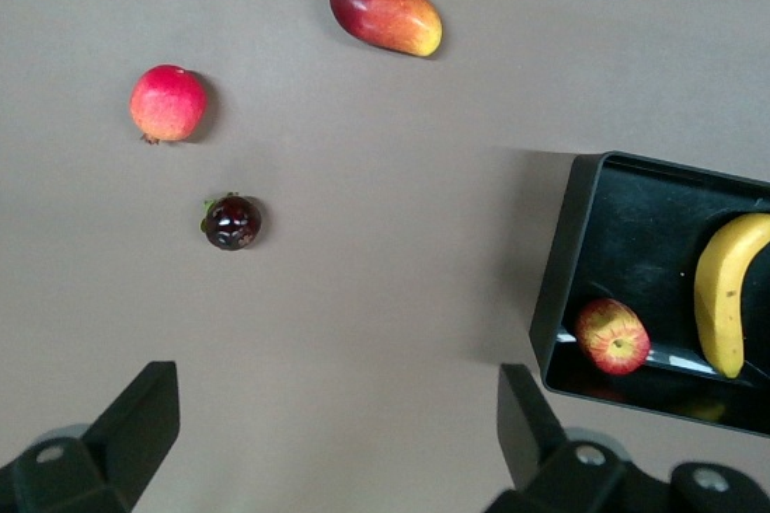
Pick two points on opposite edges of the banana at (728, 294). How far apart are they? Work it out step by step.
Physical size: about 16.3 cm
Edges: (703, 352), (764, 213)
Apparent size = sqrt((764 - 703)^2 + (352 - 213)^2) = 152 px
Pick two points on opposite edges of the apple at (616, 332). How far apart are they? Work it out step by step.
Physical size: about 6.6 cm
Edges: (588, 358), (636, 316)
Apparent size = sqrt((636 - 588)^2 + (358 - 316)^2) = 64 px
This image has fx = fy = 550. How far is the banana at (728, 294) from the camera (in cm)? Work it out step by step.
Depth = focal length * physical size / apparent size = 550 * 16.3 / 152 = 59.0 cm
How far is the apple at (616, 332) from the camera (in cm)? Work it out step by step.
Depth = focal length * physical size / apparent size = 550 * 6.6 / 64 = 56.7 cm
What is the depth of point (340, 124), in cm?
60.6
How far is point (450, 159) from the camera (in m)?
0.60
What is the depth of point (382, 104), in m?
0.60
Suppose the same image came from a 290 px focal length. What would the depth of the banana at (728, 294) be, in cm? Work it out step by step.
Depth = focal length * physical size / apparent size = 290 * 16.3 / 152 = 31.1 cm
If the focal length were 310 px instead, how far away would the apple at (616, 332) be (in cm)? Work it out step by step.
Depth = focal length * physical size / apparent size = 310 * 6.6 / 64 = 32.0 cm
